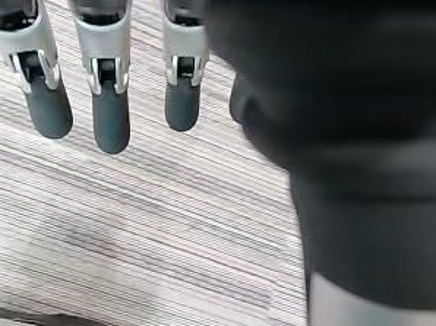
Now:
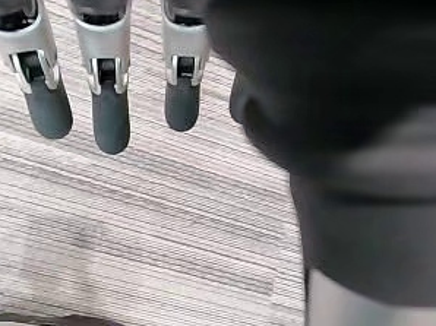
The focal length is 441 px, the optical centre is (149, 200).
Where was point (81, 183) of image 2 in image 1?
[77, 180]
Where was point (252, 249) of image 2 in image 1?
[250, 259]
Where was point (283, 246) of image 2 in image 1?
[283, 258]
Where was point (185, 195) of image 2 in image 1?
[183, 198]
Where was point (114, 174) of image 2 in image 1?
[112, 173]
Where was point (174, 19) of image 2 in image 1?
on the gripper
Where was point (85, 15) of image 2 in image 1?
on the gripper
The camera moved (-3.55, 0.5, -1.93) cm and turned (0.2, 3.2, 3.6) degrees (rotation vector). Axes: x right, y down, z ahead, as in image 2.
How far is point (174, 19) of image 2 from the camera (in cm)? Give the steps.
Match in image 1: it moves with the camera, so can't triangulate
Depth by eye ~ 14.1 cm
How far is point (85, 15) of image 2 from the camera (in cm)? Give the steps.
Match in image 1: it moves with the camera, so can't triangulate
Depth by eye ~ 12.2 cm
